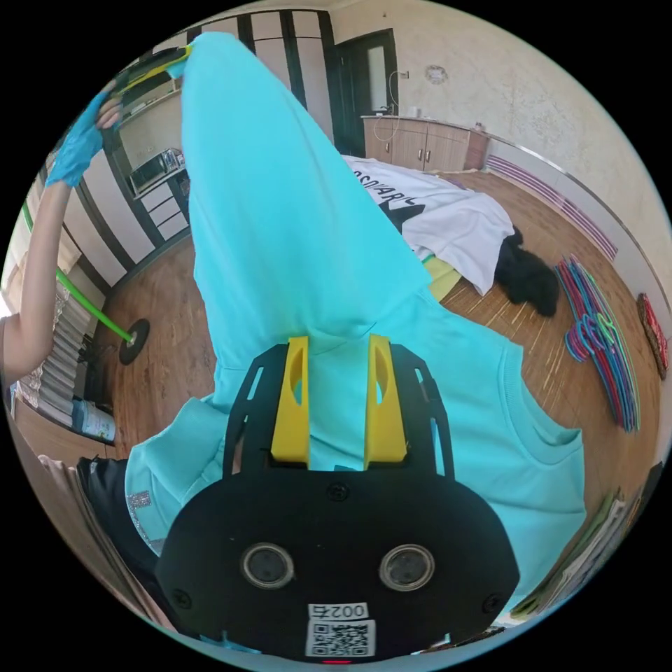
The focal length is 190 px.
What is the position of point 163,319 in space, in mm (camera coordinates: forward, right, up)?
(1276, -1495, 164)

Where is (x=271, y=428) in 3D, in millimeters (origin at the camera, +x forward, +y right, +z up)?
(66, -25, -33)

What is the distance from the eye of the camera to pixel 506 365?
226 mm

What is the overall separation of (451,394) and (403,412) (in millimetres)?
198

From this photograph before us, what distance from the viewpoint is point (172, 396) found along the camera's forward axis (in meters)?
0.928

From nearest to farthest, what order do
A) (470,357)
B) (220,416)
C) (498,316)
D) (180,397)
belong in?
(220,416) < (470,357) < (498,316) < (180,397)

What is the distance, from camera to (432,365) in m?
0.246

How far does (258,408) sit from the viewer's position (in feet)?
0.238

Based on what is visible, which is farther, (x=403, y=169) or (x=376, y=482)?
(x=403, y=169)

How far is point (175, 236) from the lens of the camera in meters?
1.964

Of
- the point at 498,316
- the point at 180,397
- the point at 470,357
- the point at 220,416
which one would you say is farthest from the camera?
the point at 180,397

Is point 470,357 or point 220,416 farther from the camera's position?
point 470,357

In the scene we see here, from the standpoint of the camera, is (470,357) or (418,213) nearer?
(470,357)

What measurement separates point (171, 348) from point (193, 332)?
219 mm

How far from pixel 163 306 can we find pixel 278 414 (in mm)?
2076

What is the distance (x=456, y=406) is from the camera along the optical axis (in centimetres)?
21.4

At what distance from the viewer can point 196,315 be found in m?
1.237

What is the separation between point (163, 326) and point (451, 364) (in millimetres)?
1886

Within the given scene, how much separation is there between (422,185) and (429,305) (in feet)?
1.363

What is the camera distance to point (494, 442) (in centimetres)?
18.4

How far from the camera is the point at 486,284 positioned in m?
0.315

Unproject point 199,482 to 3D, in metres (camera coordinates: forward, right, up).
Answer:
(0.143, -0.149, -0.154)

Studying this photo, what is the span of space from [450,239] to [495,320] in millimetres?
170
